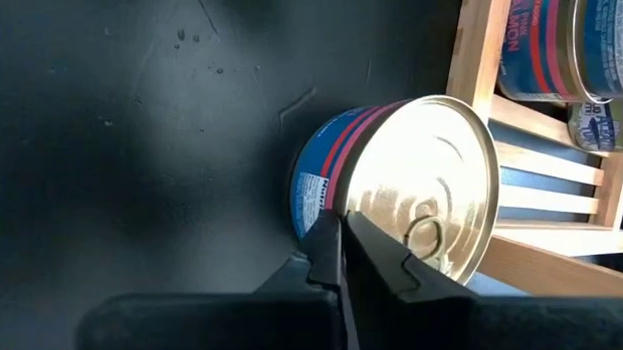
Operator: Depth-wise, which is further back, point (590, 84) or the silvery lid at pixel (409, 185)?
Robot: Point (590, 84)
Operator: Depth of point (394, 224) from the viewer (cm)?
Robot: Around 12.2 cm
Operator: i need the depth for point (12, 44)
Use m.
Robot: Around 0.088 m
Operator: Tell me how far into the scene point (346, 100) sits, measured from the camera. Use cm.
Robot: Around 14.8 cm
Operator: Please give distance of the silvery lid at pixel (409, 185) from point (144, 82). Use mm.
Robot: Around 100 mm
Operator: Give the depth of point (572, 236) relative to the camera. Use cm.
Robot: Around 22.9 cm
